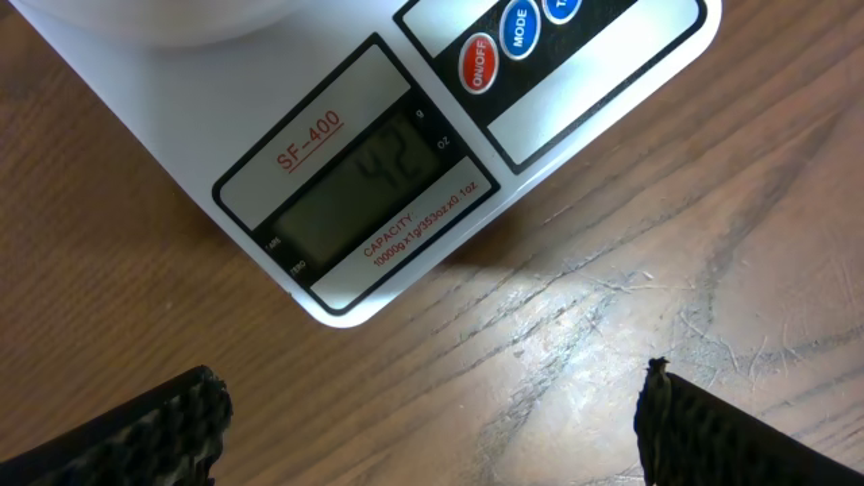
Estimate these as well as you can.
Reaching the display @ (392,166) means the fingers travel 1.2 centimetres to the left, 3.6 centimetres up and 5.4 centimetres forward.
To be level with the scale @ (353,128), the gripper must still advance 5.6 centimetres.
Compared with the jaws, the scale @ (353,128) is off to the left.
